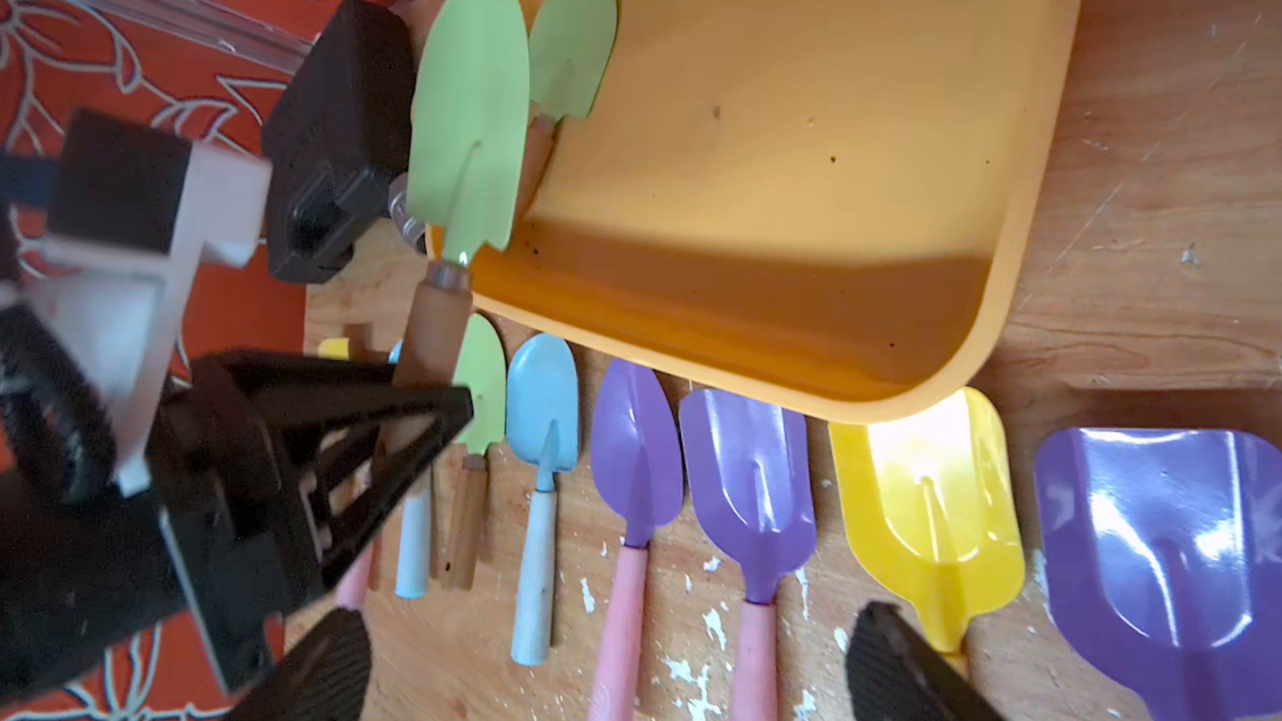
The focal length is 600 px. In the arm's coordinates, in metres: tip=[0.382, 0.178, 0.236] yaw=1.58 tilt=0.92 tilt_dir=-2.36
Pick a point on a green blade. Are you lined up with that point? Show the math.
Green blade: at (472, 76)
Spot straight below the gripper: (955, 487)
Offset right in the image ≈ -0.126 m
Offset up in the image ≈ 0.152 m
Image right, in the arm's axes = (cos(yaw), sin(yaw)) = (cos(1.58), sin(1.58)) = (-0.009, 1.000)
Image up, in the arm's axes = (-sin(yaw), cos(yaw)) = (-1.000, -0.009)
Move = offset right · image right + offset up · image up = -0.126 · (-0.009, 1.000) + 0.152 · (-1.000, -0.009) = (-0.151, -0.127) m
Target = tip + move = (0.382, 0.178) + (-0.151, -0.127) = (0.231, 0.051) m
Distance to move = √((-0.151)² + (-0.127)²) = 0.197 m
Lined up (within 0.02 m)? 0.197 ≥ 0.02, so no
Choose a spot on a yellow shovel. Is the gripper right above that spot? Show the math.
Yellow shovel: at (923, 468)
Spot straight below the gripper: (955, 487)
Offset right in the image ≈ -0.012 m
Offset up in the image ≈ 0.007 m
Image right, in the arm's axes = (cos(yaw), sin(yaw)) = (cos(1.58), sin(1.58)) = (-0.009, 1.000)
Image up, in the arm's axes = (-sin(yaw), cos(yaw)) = (-1.000, -0.009)
Move = offset right · image right + offset up · image up = -0.012 · (-0.009, 1.000) + 0.007 · (-1.000, -0.009) = (-0.007, -0.012) m
Target = tip + move = (0.382, 0.178) + (-0.007, -0.012) = (0.375, 0.166) m
Distance to move = √((-0.007)² + (-0.012)²) = 0.014 m
Lined up (within 0.02 m)? 0.014 < 0.02, so yes
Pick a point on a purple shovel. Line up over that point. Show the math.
Purple shovel: at (1172, 513)
Spot straight below the gripper: (955, 487)
Offset right in the image ≈ 0.066 m
Offset up in the image ≈ -0.001 m
Image right, in the arm's axes = (cos(yaw), sin(yaw)) = (cos(1.58), sin(1.58)) = (-0.009, 1.000)
Image up, in the arm's axes = (-sin(yaw), cos(yaw)) = (-1.000, -0.009)
Move = offset right · image right + offset up · image up = 0.066 · (-0.009, 1.000) + (-0.001) · (-1.000, -0.009) = (0.000, 0.066) m
Target = tip + move = (0.382, 0.178) + (0.000, 0.066) = (0.382, 0.244) m
Distance to move = √(0.000² + 0.066²) = 0.066 m
Lined up already (within 0.02 m)? 0.066 ≥ 0.02, so no
